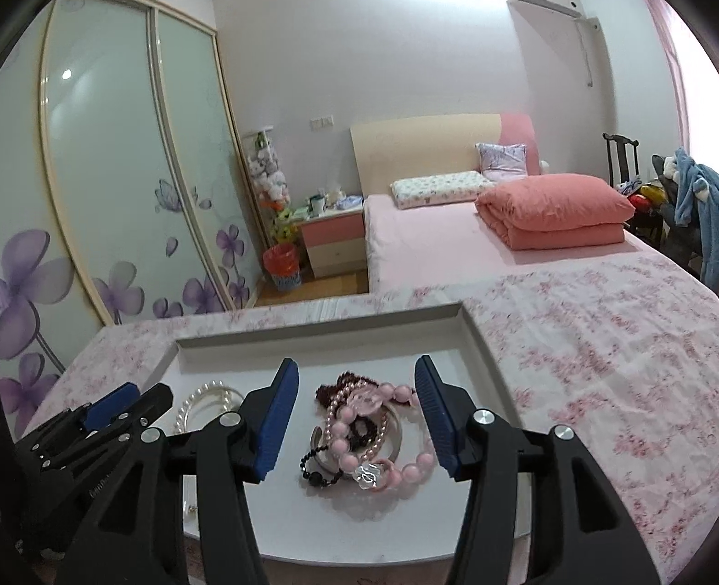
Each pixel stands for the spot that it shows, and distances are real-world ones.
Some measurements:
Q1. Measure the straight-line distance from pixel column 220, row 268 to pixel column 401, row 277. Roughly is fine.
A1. 1.1 m

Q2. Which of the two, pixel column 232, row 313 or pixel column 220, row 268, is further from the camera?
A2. pixel column 220, row 268

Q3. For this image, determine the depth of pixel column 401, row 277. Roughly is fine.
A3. 1.0 m

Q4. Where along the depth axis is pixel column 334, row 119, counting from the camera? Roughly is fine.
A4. 1.8 m

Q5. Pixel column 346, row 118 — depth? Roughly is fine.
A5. 1.8 m

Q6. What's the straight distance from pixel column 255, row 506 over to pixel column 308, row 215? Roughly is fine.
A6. 1.9 m

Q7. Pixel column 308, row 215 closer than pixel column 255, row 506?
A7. no

